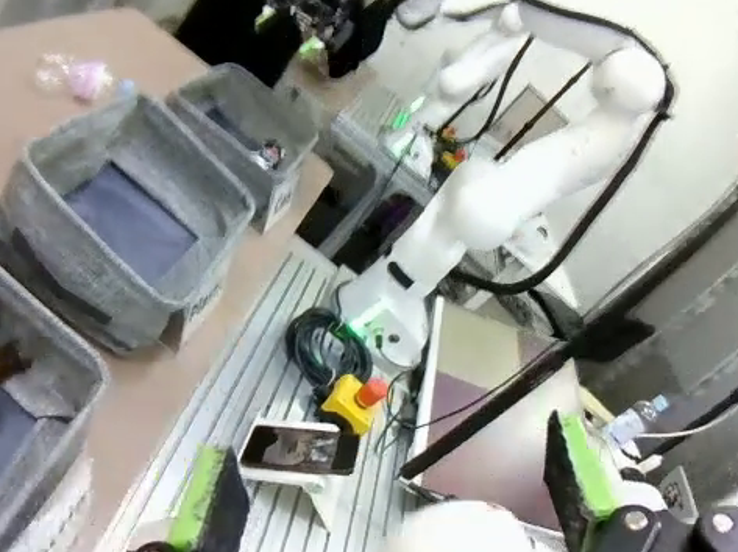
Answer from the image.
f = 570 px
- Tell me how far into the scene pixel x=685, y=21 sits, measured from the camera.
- 112.1 in
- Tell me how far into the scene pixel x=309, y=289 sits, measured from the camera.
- 43.0 in
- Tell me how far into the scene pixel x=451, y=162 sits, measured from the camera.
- 90.2 in
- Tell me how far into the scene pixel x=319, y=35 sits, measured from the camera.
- 34.3 in
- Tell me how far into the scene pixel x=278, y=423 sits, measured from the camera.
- 29.9 in
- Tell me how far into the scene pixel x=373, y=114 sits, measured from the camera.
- 90.5 in
